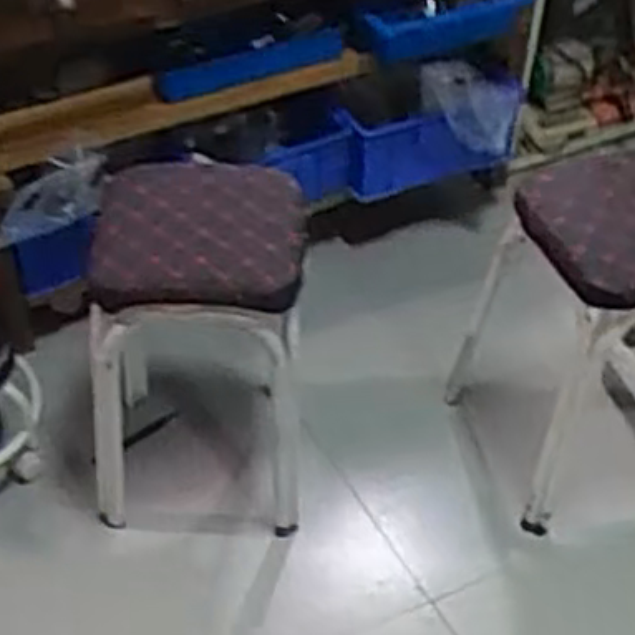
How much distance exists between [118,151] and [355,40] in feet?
1.45

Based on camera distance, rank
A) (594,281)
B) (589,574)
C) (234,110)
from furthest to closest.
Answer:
(234,110) → (589,574) → (594,281)

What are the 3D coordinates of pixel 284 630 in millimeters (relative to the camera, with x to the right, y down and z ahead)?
(-44, 426, 1452)

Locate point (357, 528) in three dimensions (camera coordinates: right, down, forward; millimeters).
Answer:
(60, 320, 1640)

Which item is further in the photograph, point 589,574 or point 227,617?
point 589,574

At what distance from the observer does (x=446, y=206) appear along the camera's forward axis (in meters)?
2.09

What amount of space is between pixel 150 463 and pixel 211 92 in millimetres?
608

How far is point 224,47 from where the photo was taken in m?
1.78

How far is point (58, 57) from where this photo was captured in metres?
1.66

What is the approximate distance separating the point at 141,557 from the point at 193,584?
0.10m

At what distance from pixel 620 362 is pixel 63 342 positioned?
99.9 cm

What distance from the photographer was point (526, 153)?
2368mm

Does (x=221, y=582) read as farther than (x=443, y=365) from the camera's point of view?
No

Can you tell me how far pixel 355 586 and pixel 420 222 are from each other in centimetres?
79.5

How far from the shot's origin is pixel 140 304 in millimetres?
1354

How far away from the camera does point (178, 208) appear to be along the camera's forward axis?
4.744 ft

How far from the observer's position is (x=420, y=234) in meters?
2.09

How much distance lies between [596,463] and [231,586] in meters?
0.66

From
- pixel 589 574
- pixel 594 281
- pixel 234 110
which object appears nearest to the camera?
pixel 594 281

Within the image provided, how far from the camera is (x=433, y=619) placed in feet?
5.04

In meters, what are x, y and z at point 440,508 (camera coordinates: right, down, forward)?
(0.191, 0.298, 1.695)

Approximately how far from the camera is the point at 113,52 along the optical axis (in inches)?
66.23

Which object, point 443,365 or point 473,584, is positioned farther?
point 443,365
